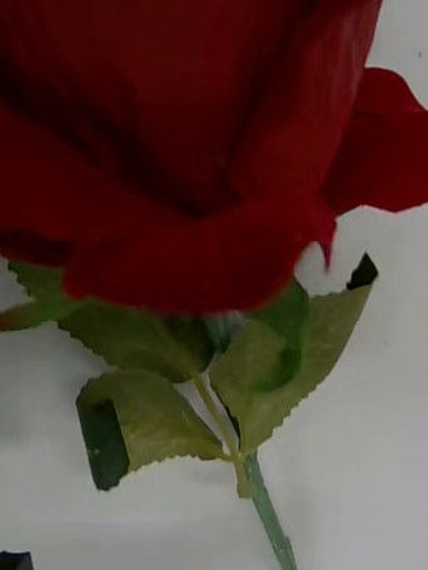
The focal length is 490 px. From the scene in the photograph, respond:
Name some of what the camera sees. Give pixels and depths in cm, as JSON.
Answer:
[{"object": "thin green stem", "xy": [285, 559], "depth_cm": 16.9}]

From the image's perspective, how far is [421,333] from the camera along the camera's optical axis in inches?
5.77

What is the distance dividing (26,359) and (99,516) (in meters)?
0.058

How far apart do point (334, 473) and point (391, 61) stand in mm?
124

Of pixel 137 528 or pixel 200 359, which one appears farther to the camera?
pixel 137 528

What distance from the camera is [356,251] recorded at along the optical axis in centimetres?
13.1

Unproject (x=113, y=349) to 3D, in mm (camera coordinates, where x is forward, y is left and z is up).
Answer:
(115, 23, -15)

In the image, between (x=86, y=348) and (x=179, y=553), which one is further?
(x=179, y=553)

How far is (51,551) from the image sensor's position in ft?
0.479

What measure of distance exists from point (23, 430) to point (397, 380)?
0.111 m

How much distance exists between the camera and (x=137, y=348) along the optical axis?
11.6 centimetres

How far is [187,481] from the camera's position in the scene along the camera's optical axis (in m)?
0.147

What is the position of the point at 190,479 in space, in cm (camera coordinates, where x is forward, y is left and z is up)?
(14.7, 0.7, -6.0)

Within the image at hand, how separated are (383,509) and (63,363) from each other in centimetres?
12.8

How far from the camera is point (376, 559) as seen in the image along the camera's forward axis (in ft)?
0.600

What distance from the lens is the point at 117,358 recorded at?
117mm

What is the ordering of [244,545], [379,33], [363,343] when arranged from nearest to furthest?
1. [379,33]
2. [363,343]
3. [244,545]

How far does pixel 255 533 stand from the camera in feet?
0.533
